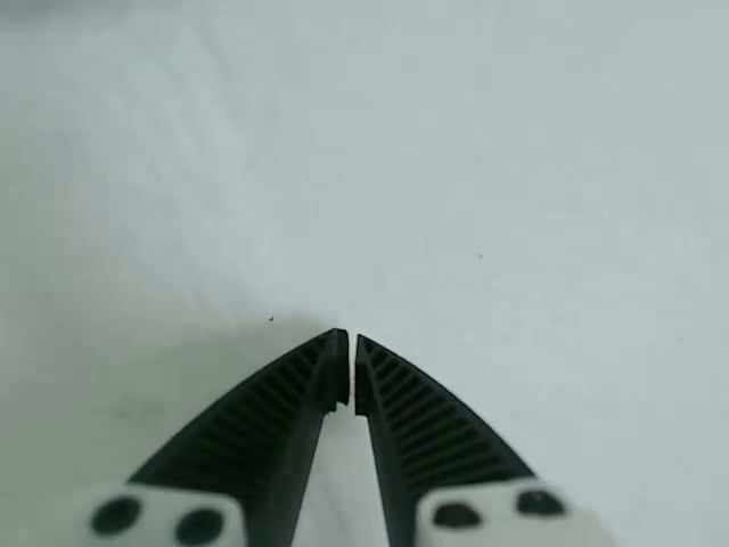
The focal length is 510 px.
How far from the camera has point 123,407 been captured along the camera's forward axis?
13.4 centimetres

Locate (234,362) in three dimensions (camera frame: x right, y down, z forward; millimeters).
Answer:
(-37, 23, 135)

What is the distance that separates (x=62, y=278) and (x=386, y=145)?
9.0 centimetres

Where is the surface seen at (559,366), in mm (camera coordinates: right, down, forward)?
(50, 25, 141)

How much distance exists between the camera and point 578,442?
14.2 cm

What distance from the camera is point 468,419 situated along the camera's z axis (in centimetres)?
9.7

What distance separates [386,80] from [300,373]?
78 millimetres

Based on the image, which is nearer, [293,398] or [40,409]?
[293,398]

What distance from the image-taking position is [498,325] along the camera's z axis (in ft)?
0.457

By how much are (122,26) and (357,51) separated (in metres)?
0.059

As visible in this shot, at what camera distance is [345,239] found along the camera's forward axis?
136 millimetres

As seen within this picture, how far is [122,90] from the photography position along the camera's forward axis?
13.1 centimetres

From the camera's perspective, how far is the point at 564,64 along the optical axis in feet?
0.447

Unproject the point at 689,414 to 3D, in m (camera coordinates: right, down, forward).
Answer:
(0.087, 0.039, 0.143)

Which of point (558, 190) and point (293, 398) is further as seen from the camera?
point (558, 190)

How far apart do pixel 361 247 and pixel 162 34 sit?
0.074m

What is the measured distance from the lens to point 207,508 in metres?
0.074

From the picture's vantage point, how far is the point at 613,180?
13.9cm

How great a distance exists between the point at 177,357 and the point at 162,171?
0.048 metres

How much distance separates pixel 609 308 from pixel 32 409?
0.155m
